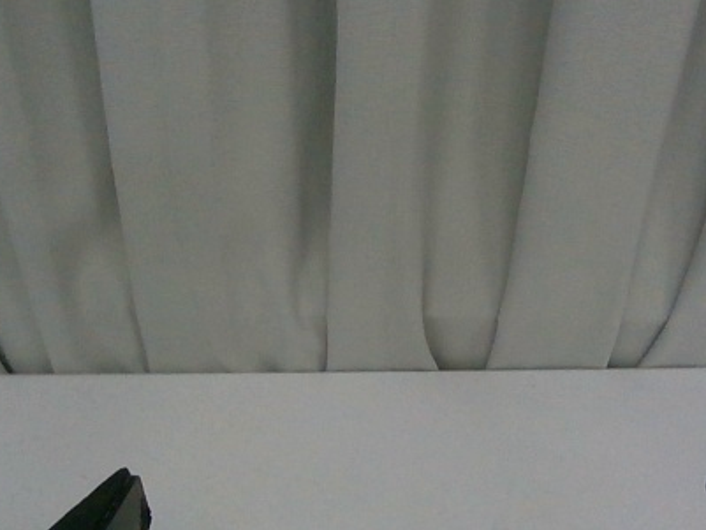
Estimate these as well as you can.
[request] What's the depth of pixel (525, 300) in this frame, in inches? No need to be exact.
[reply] Depth: 20 in.
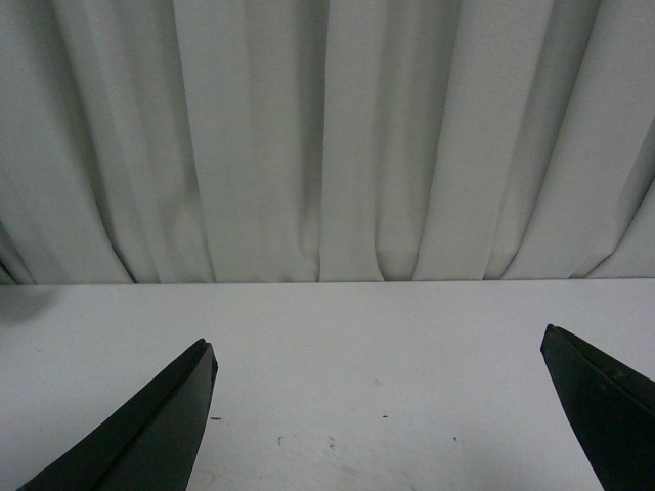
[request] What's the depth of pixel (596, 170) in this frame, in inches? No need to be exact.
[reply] Depth: 17 in.
